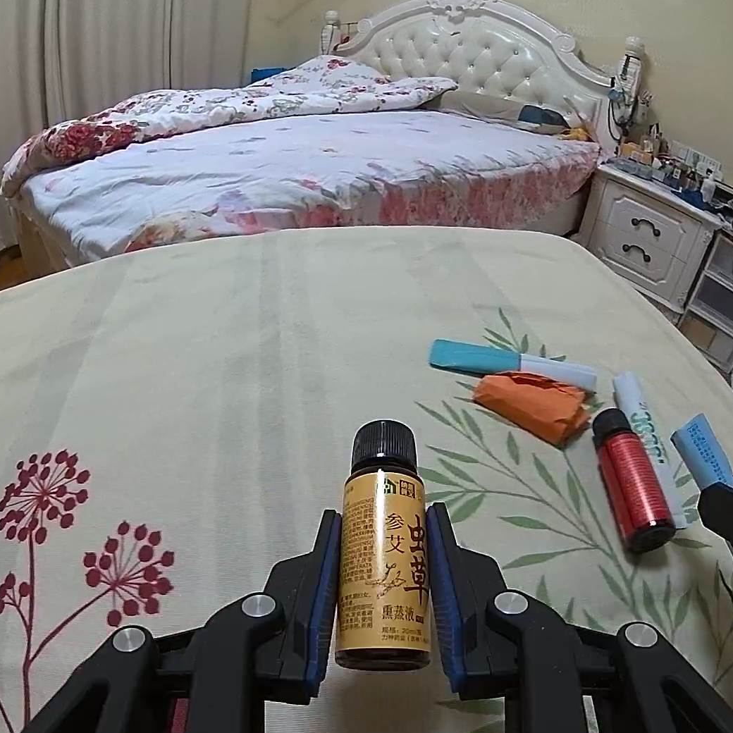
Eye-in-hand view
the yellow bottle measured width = 0.8 inches
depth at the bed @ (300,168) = 21.8 inches
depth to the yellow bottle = 3.8 inches
